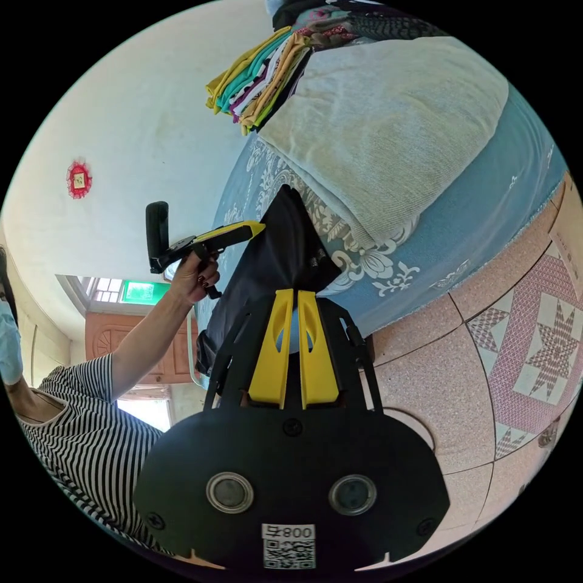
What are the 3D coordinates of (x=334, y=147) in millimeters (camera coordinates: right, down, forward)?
(47, -160, 138)

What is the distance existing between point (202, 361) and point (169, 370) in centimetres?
172.4

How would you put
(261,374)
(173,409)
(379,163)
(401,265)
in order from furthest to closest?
(173,409) > (401,265) > (379,163) > (261,374)

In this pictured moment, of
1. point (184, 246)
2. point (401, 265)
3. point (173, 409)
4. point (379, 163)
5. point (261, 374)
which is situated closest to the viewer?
point (261, 374)

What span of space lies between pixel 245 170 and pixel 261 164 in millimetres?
195

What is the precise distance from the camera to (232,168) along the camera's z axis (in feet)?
2.443

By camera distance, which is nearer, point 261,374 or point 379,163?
point 261,374

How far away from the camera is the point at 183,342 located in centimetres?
197.1

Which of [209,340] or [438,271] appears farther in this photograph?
[209,340]

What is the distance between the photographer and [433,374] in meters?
0.459

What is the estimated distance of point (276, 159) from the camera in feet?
1.080

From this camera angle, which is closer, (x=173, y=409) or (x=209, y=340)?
(x=209, y=340)

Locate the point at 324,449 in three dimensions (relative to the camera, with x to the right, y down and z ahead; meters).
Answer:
(0.010, 0.046, 0.039)

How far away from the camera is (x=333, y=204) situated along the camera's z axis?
0.467 ft

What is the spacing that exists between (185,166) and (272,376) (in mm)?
1075

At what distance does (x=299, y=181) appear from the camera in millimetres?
249

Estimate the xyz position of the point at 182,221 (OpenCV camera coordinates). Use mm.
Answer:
(-708, -490, 926)

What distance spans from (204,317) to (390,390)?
105.3 cm

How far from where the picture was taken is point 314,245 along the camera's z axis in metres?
0.192

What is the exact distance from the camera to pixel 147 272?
1.175m

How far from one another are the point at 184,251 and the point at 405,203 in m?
0.294

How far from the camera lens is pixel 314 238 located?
19.7 cm

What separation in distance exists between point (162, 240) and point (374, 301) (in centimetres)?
32.5
